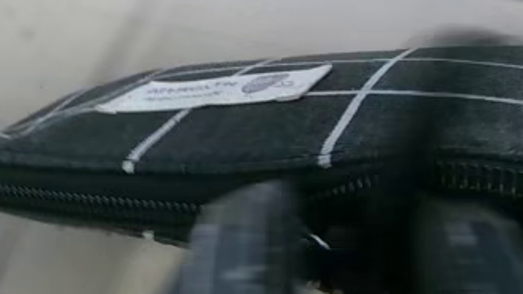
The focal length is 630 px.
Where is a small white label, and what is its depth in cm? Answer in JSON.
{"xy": [212, 88], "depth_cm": 14.0}
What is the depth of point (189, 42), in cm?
25.2
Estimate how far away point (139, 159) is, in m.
0.11
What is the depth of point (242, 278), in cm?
6.7
